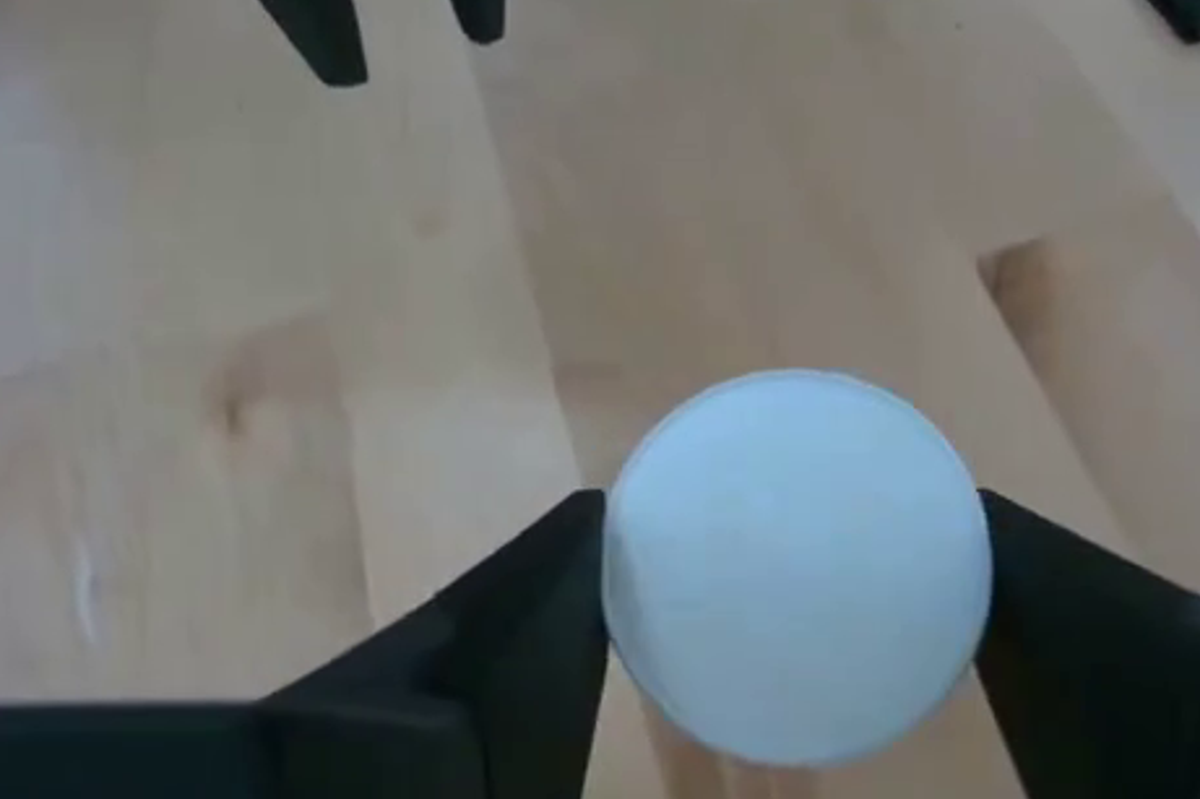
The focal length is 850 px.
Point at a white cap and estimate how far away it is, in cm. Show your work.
Location: (795, 571)
Edges: (797, 370), (797, 763)
Apparent span = 763 - 370 = 393 px
Actual span: about 4.2 cm
Depth = focal length * actual span / apparent span = 850 * 4.2 / 393 = 9.1 cm
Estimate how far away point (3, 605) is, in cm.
17.0
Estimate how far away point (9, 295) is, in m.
0.205
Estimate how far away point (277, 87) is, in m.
0.221
